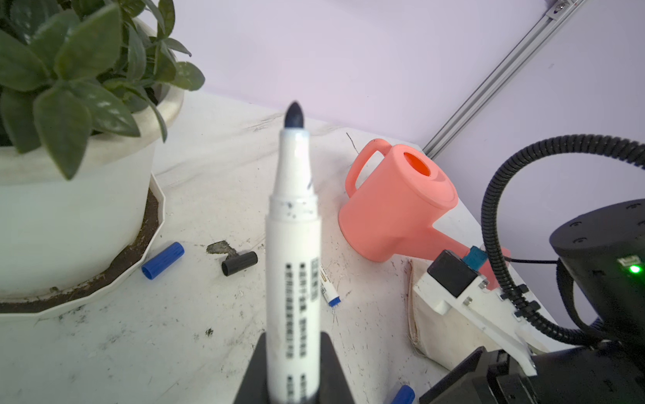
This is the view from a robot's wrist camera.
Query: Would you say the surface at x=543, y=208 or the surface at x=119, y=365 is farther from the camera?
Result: The surface at x=543, y=208.
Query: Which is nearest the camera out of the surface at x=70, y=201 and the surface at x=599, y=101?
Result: The surface at x=70, y=201.
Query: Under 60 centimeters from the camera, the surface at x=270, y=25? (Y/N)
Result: Y.
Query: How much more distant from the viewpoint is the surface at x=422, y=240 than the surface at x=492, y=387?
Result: 13.7 centimeters.
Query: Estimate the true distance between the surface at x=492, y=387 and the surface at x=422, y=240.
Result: 15.5 centimeters.
